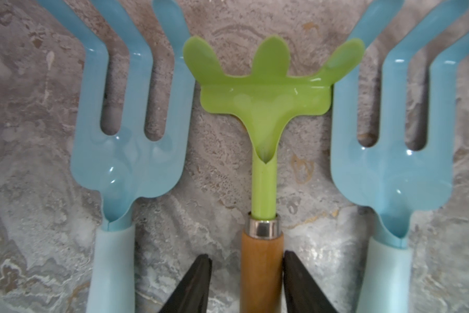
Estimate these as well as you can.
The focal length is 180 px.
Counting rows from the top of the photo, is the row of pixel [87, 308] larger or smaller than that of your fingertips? larger
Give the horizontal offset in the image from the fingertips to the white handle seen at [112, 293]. left 0.071 m
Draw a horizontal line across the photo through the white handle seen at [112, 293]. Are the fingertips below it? no
